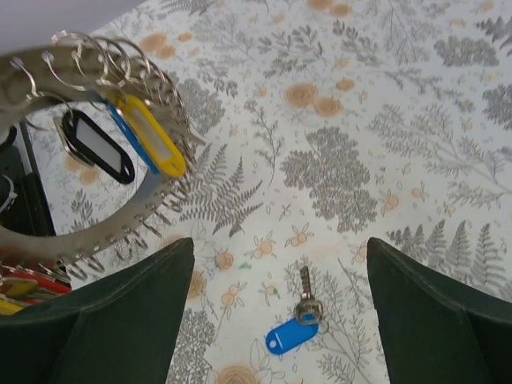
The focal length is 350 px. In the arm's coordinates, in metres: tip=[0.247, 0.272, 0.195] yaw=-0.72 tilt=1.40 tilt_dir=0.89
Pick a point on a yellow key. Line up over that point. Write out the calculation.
Yellow key: pixel (167, 157)
Going straight down, the gripper lands at: (321, 324)
Error right in the image ≈ -0.057 m
Error up in the image ≈ 0.050 m
Image right, in the arm's axes = (cos(yaw), sin(yaw)) = (cos(-0.72), sin(-0.72)) = (0.752, -0.659)
Image up, in the arm's axes = (-sin(yaw), cos(yaw)) = (0.659, 0.752)
Move = error right × image right + error up × image up = -0.057 × (0.752, -0.659) + 0.050 × (0.659, 0.752) = (-0.010, 0.075) m
Goal = tip + move = (0.247, 0.272) + (-0.010, 0.075) = (0.237, 0.347) m
Distance to move = √((-0.010)² + 0.075²) = 0.076 m
Lined up to begin with (within 0.02 m)? 0.076 ≥ 0.02, so no
